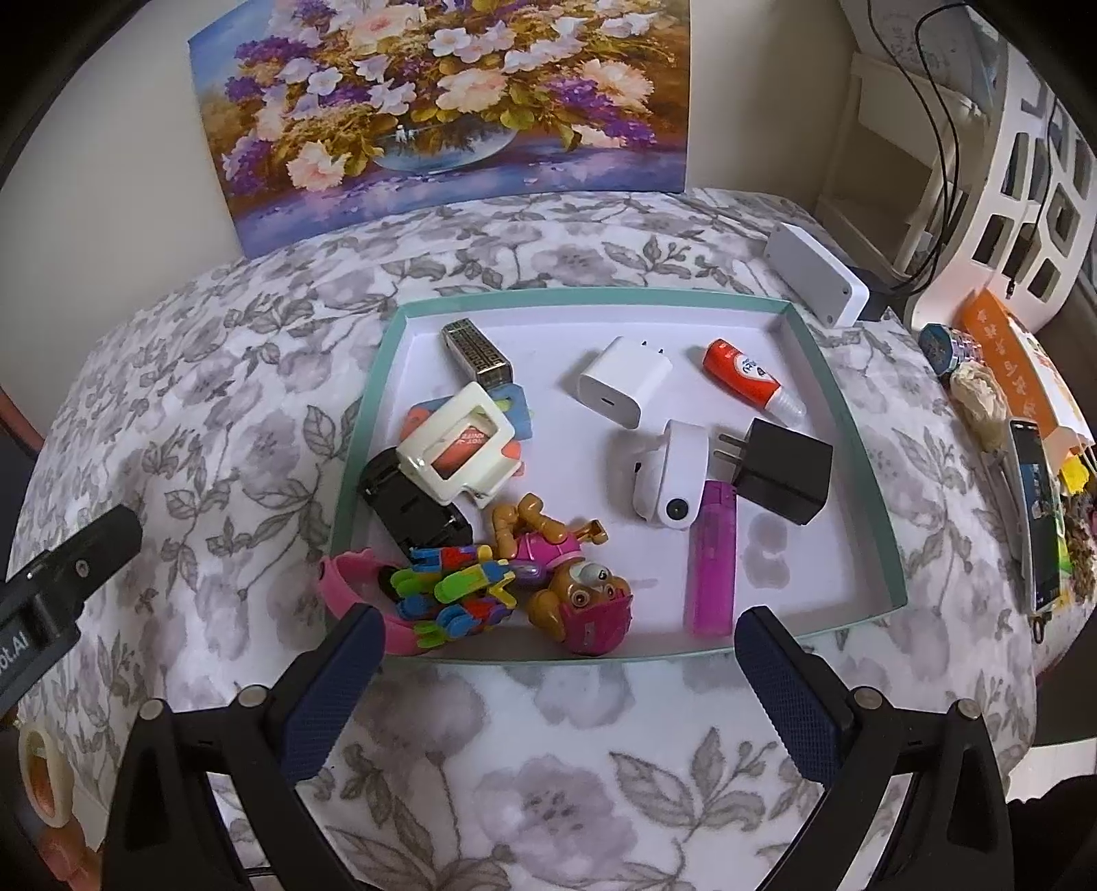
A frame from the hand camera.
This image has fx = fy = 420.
Question: Let's figure out how wide the white charger at pixel column 626, row 375 is.
Answer: ~0.038 m

Question: Need the closer of the white charger at pixel column 626, row 375 and the purple lighter at pixel column 710, row 586 to the camera.
Answer: the purple lighter

